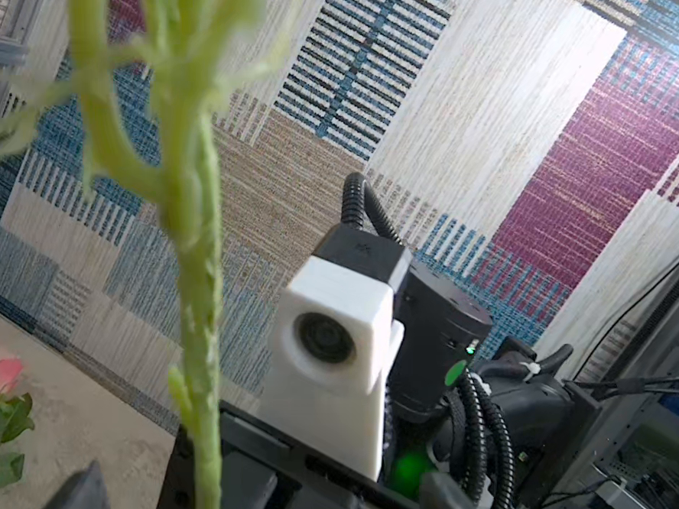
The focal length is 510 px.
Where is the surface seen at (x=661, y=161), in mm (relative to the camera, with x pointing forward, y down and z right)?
(737, -118, 413)

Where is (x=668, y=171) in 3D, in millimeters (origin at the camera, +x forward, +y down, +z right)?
(741, -106, 423)

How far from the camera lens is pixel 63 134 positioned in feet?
2.51

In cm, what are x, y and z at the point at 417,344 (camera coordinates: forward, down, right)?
(26.0, 3.9, 3.5)

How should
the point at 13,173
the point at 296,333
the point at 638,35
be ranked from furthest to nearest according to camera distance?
1. the point at 13,173
2. the point at 638,35
3. the point at 296,333

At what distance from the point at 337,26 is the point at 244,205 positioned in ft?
0.92

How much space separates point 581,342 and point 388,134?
15.40 inches

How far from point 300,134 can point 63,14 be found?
413 millimetres

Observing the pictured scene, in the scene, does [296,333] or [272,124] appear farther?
[272,124]

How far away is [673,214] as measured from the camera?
0.76 meters

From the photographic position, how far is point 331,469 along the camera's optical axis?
20.1 cm

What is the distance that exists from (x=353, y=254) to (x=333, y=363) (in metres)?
0.03

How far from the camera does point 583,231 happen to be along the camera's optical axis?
763 millimetres

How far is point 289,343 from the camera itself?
0.18m

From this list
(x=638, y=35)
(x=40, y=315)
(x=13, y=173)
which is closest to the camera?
(x=638, y=35)

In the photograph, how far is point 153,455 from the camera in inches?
29.77

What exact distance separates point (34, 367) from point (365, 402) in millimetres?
741

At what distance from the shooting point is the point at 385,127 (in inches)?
28.92

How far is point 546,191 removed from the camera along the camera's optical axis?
2.459 ft

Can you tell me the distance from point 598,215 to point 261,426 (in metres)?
0.68

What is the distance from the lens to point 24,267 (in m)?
0.83

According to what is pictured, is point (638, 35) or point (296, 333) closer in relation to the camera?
point (296, 333)

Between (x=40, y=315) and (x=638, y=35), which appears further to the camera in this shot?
(x=40, y=315)
